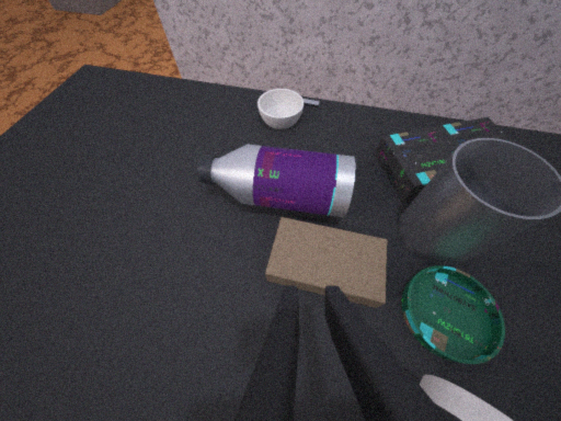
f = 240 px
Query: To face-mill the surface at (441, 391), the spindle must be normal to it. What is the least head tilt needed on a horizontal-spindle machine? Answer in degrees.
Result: 23
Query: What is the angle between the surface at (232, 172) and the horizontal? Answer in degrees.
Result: 47
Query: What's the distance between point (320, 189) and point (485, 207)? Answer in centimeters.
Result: 12
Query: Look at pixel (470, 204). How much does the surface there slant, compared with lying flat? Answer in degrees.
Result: 90
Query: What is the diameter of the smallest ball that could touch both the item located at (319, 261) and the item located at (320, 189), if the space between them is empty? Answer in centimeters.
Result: 1
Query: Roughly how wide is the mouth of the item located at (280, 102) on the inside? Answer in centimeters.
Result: 6
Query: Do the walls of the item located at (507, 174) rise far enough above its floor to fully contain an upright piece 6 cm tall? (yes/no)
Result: Yes.
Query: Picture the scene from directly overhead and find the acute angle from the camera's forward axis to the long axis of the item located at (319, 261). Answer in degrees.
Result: 75
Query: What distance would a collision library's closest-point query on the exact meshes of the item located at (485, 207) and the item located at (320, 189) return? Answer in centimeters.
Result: 6
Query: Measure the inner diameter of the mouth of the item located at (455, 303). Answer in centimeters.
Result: 7
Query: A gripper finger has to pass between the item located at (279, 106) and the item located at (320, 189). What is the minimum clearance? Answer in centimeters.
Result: 7
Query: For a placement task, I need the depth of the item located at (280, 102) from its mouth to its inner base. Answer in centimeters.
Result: 2
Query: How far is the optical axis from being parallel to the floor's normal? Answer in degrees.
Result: 31
